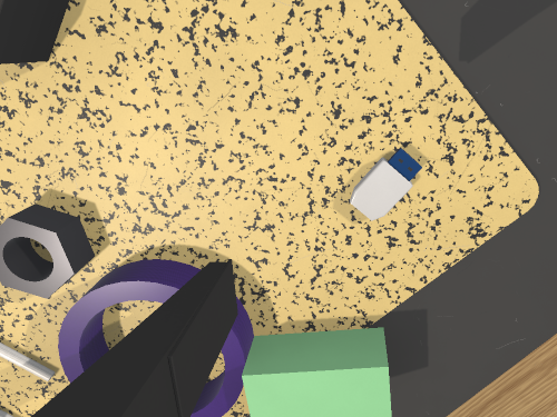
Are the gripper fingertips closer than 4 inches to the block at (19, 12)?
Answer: No
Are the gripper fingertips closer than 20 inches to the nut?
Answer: Yes
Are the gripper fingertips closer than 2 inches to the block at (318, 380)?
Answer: No
